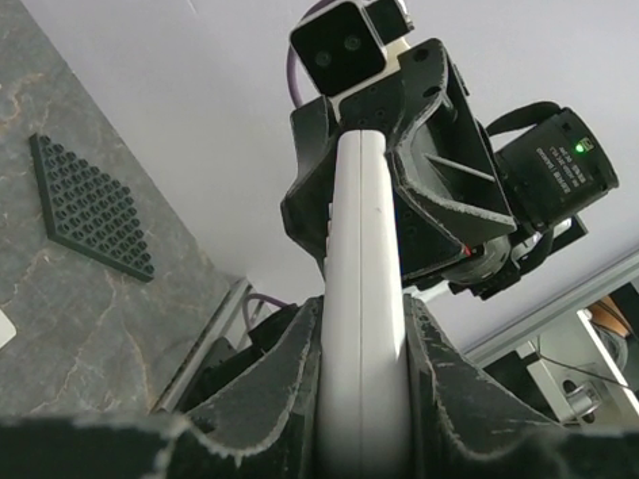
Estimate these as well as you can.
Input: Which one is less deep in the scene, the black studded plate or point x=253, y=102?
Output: The black studded plate
